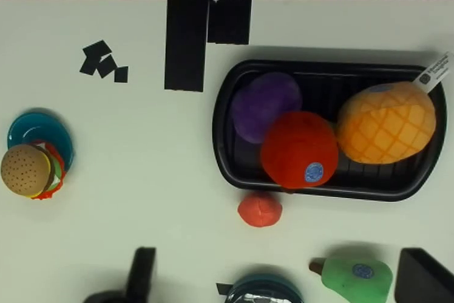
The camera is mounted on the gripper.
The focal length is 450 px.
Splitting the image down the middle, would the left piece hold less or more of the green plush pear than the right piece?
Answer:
less
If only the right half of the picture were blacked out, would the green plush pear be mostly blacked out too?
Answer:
yes
